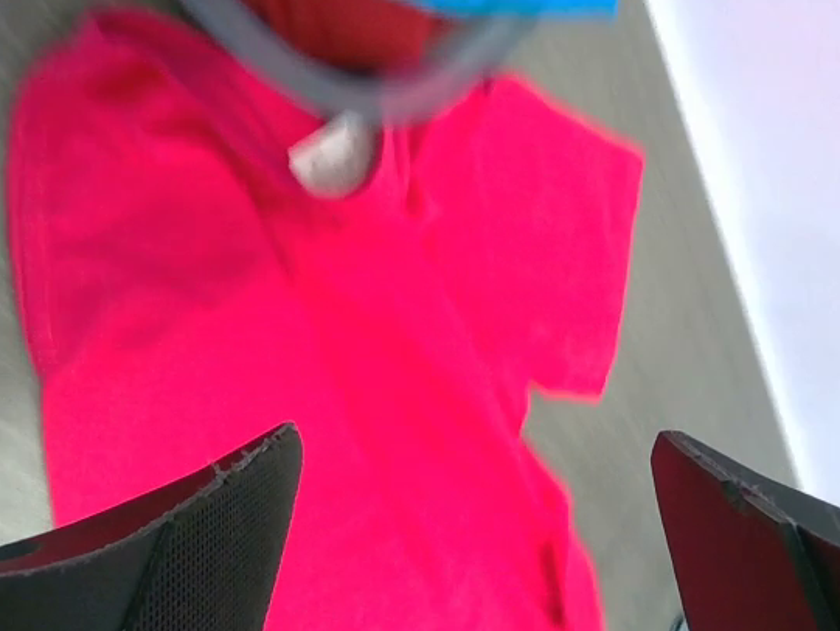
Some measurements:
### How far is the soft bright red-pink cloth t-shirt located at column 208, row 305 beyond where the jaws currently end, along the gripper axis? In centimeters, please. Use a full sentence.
The axial distance from the jaws to the soft bright red-pink cloth t-shirt located at column 208, row 305 is 11.3cm.

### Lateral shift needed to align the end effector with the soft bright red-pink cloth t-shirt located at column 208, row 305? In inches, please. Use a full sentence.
For the fingers to line up with the soft bright red-pink cloth t-shirt located at column 208, row 305, the hand should shift 4.8in to the left.

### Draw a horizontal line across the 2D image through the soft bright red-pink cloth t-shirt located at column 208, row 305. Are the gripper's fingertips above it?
No.

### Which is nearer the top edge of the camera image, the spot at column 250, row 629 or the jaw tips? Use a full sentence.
The jaw tips are closer to the top edge than the spot at column 250, row 629.

